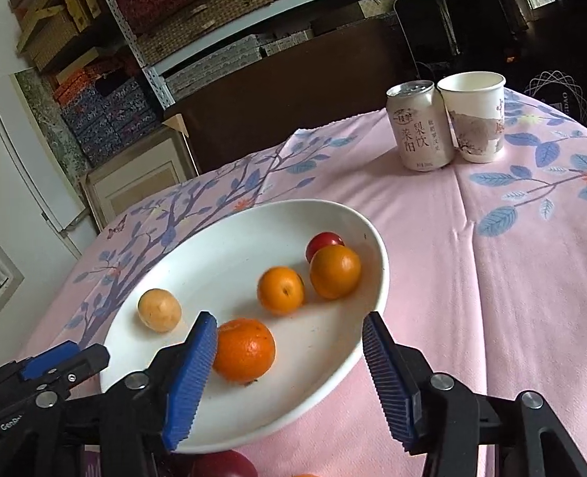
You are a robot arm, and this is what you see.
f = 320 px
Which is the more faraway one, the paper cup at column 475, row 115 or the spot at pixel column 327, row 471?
the paper cup at column 475, row 115
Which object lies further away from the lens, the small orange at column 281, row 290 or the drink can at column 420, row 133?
the drink can
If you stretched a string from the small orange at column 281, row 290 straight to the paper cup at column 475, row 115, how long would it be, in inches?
9.5 inches
